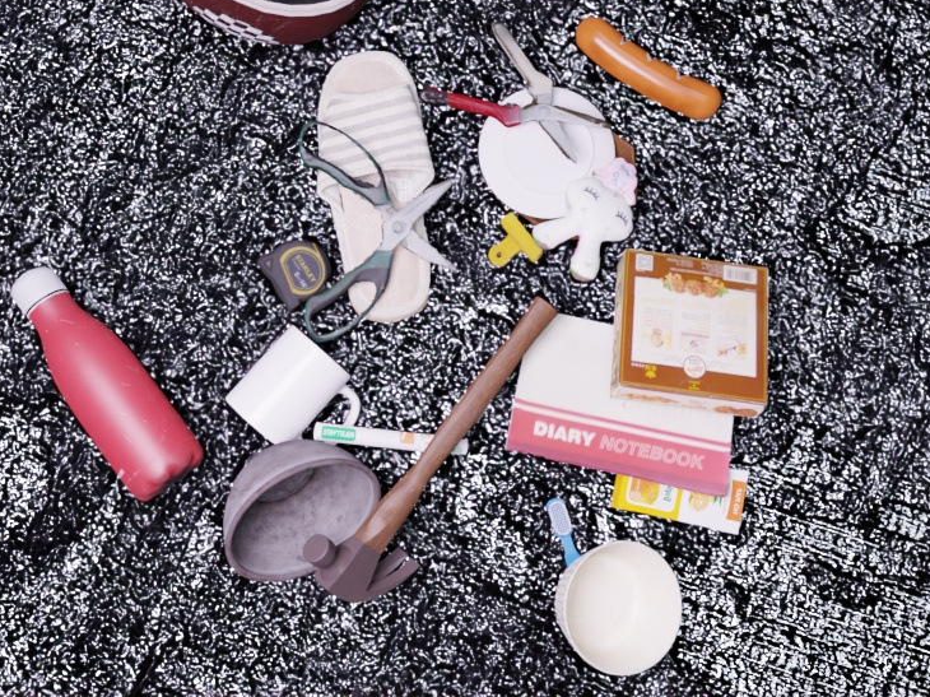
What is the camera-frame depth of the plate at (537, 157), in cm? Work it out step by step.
Edge pixels: (487, 187), (611, 131)
Actual size across the view ≈ 13.4 cm
Size in pixels = √((611 - 487)² + (187 - 131)²) = 136 px
Focal length ≈ 1170 px
Distance from the camera = focal length × actual size / size in pixels = 1170 × 13.4 / 136 = 115.3 cm
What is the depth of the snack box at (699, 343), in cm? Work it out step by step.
Edge pixels: (690, 256), (690, 406)
Actual size across the view ≈ 14.4 cm
Size in pixels = 406 - 256 = 150 px
Distance from the camera = focal length × actual size / size in pixels = 1170 × 14.4 / 150 = 112.3 cm
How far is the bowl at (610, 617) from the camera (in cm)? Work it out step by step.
Edge pixels: (618, 540), (618, 676)
Actual size across the view ≈ 12.4 cm
Size in pixels = 676 - 540 = 136 px
Distance from the camera = focal length × actual size / size in pixels = 1170 × 12.4 / 136 = 106.7 cm
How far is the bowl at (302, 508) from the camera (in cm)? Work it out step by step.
Edge pixels: (225, 503), (377, 503)
Actual size across the view ≈ 13.7 cm
Size in pixels = 377 - 225 = 152 px
Distance from the camera = focal length × actual size / size in pixels = 1170 × 13.7 / 152 = 105.5 cm
